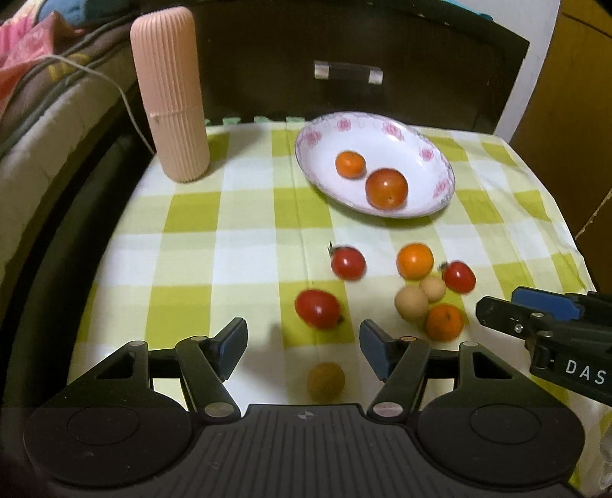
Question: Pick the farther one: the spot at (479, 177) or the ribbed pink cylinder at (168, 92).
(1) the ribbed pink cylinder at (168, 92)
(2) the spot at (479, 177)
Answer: 2

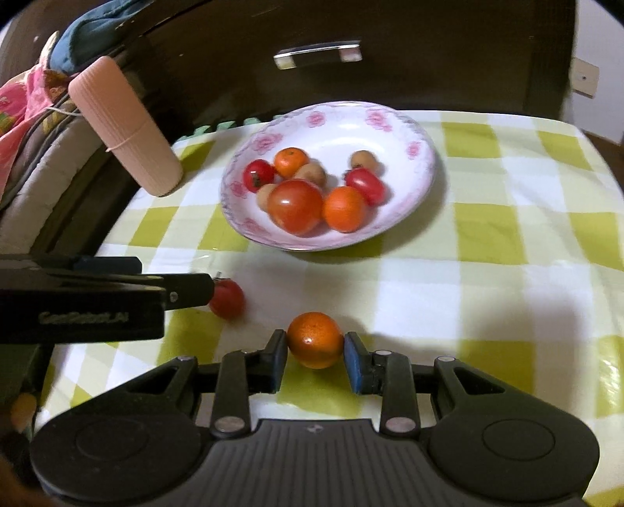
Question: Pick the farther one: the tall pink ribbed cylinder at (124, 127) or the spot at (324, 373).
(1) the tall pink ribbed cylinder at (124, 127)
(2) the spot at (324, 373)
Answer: 1

